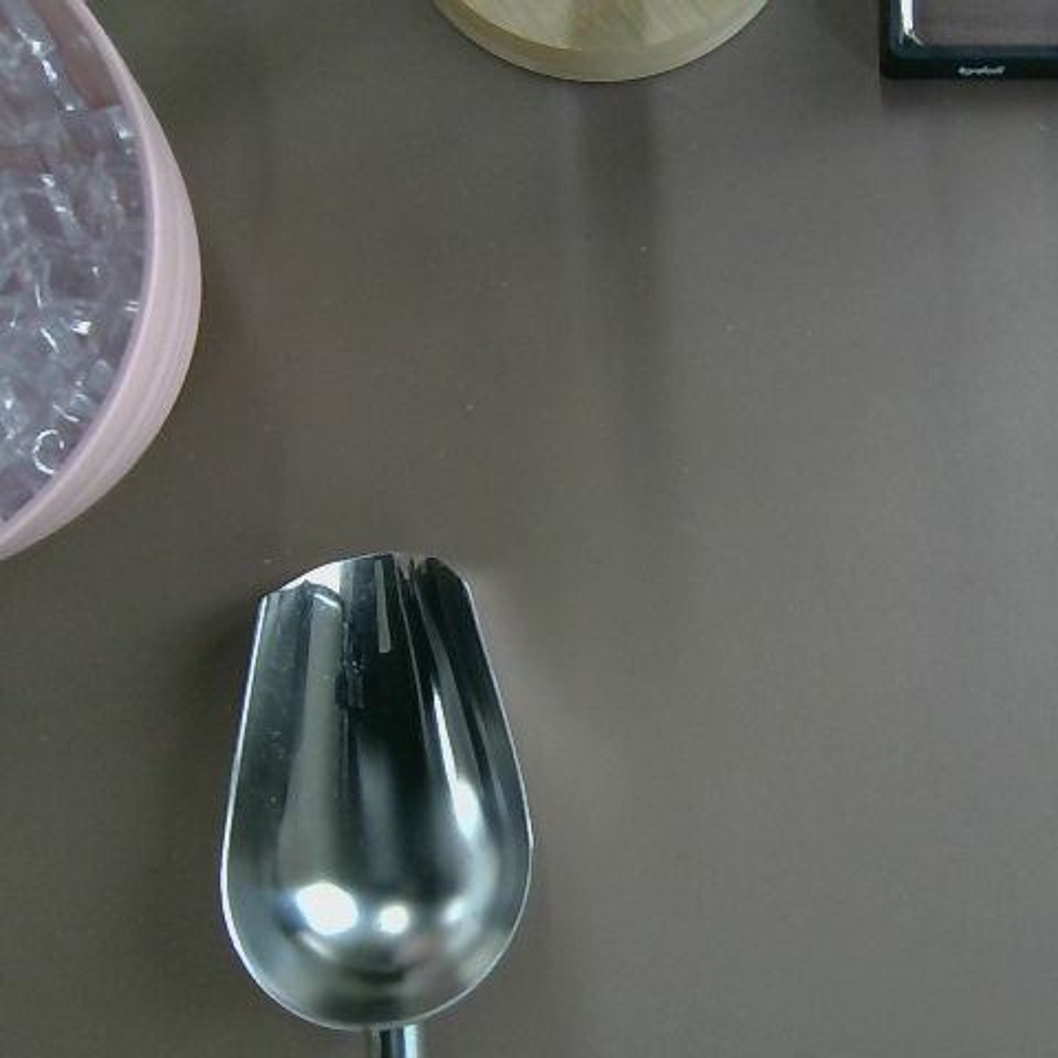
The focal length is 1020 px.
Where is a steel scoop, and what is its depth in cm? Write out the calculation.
Pixel: (378, 838)
Endpoints: (232, 785), (528, 822)
Apparent size = sqrt((528 - 232)^2 + (822 - 785)^2) = 298 px
Physical size: about 9.4 cm
Depth = focal length * physical size / apparent size = 1020 * 9.4 / 298 = 32.2 cm
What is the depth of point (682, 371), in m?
0.36
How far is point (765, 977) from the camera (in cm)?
35.1
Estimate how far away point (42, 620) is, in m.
0.35
